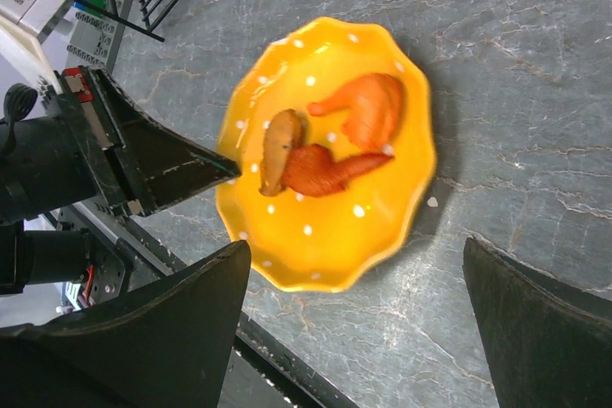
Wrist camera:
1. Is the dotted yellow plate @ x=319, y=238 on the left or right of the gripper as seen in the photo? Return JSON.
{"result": "left"}
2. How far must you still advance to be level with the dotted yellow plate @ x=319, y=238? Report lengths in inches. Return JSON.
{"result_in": 2.8}
